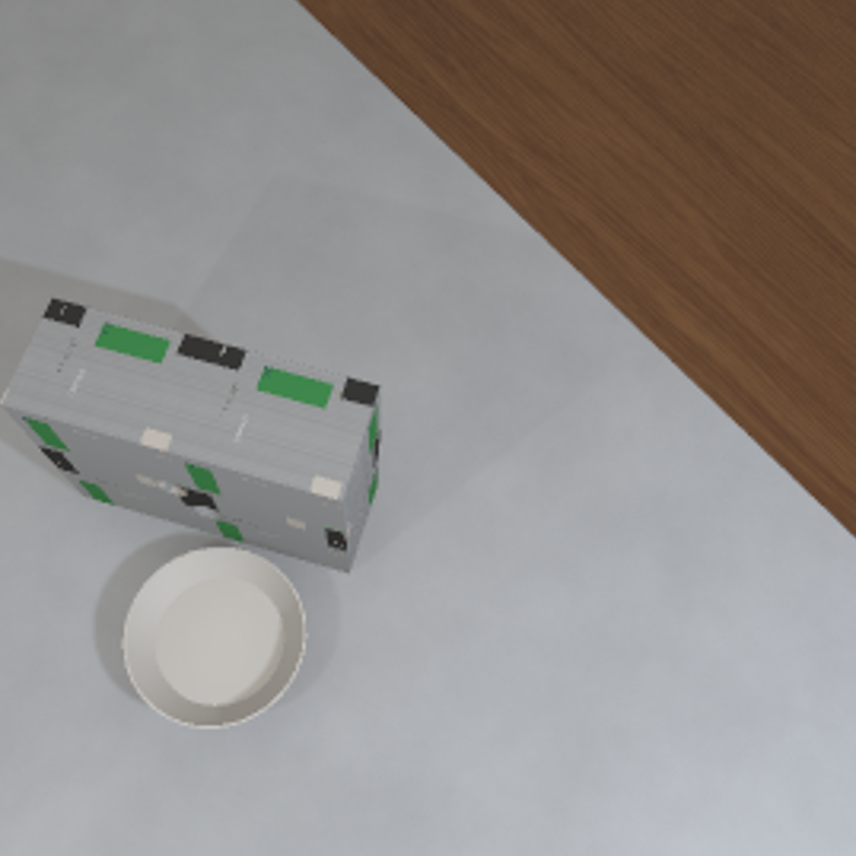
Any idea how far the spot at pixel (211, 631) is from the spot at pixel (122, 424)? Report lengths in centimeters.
around 17 centimetres

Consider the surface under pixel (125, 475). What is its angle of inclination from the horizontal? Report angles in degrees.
around 90°

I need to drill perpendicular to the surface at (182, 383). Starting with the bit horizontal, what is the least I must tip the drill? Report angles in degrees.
around 90°

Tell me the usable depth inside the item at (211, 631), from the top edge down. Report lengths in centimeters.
around 2 centimetres

